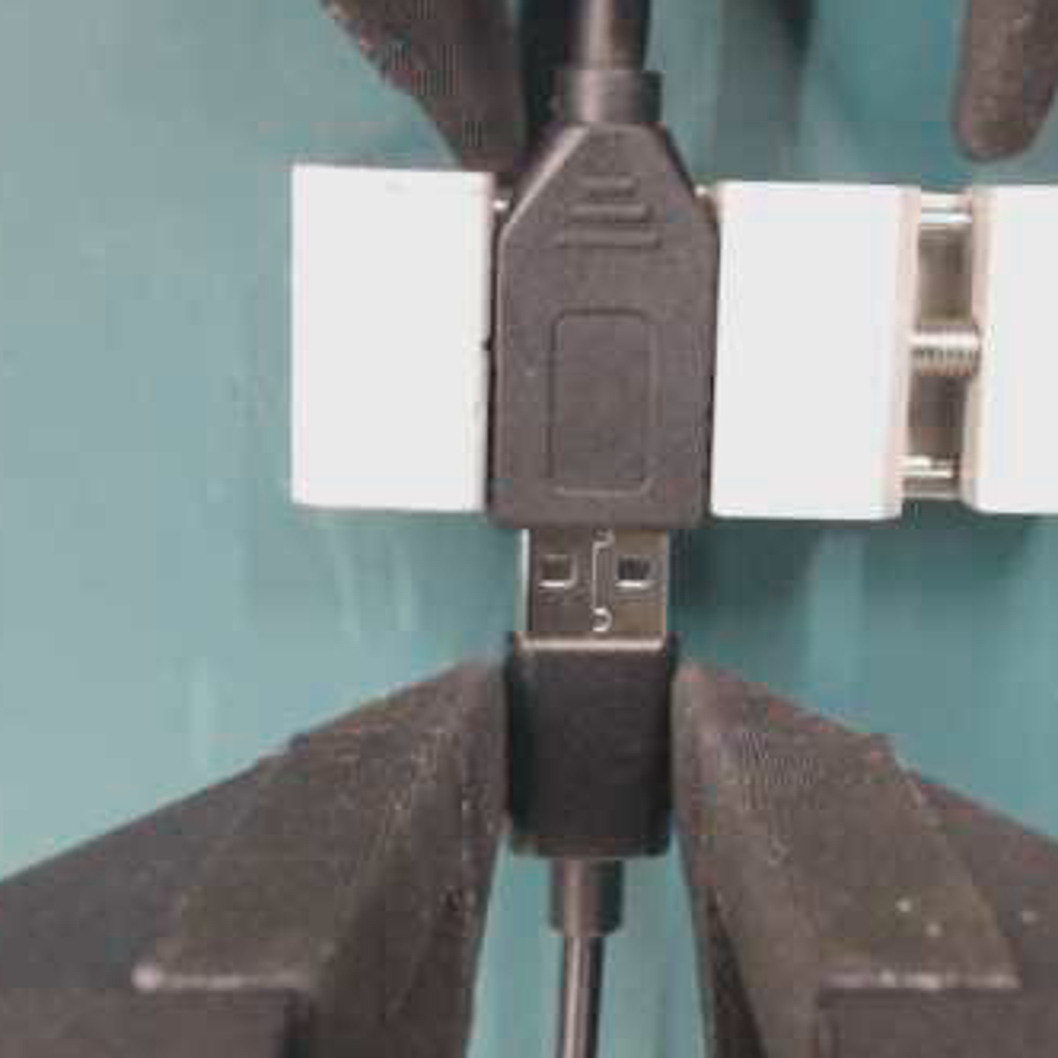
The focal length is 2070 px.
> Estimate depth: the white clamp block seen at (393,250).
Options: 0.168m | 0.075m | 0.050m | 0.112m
0.168m
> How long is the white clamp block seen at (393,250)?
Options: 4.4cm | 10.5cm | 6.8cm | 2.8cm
2.8cm
